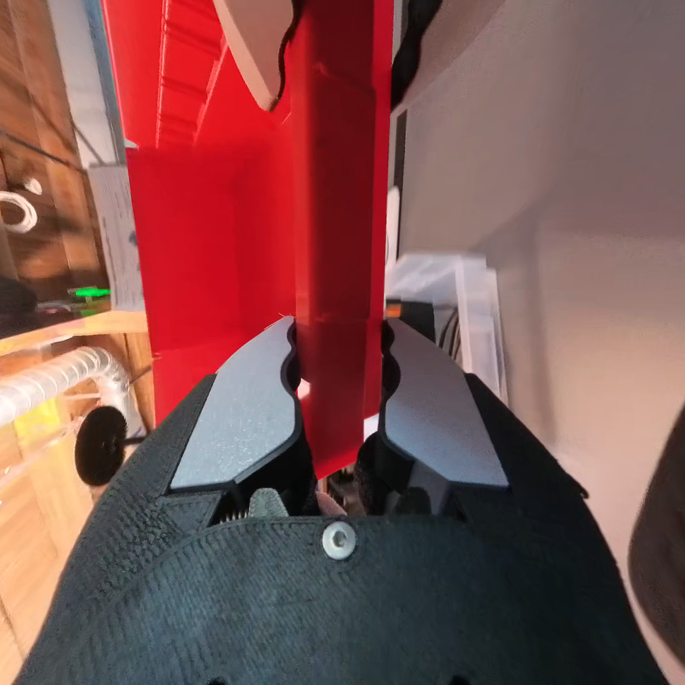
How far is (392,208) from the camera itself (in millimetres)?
567

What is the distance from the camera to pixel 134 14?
0.162m

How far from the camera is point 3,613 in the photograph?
2466 mm

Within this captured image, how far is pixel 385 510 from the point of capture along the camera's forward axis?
0.111m

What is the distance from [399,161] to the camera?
1.741 ft

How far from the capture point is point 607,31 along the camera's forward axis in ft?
0.629

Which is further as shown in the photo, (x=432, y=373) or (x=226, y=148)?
(x=226, y=148)

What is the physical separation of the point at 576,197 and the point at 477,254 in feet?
0.377

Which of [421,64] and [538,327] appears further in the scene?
[538,327]

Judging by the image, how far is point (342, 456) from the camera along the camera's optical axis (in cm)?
12.3

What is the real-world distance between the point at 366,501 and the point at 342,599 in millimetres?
53

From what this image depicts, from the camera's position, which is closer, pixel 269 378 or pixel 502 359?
pixel 269 378

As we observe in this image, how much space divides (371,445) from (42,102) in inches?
200.48

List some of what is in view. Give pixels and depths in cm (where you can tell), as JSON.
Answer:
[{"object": "ribbed silver duct", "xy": [55, 374], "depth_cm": 216.2}, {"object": "coiled white cable", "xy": [18, 211]}, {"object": "grey wall", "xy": [556, 185], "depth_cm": 23.2}]

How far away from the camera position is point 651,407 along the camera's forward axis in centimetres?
17.7

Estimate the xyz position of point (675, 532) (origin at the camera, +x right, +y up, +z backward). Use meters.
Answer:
(0.178, -0.101, -0.154)

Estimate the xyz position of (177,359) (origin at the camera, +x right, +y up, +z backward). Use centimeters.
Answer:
(-18.4, -1.8, -32.0)

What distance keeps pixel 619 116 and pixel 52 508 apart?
4494 mm
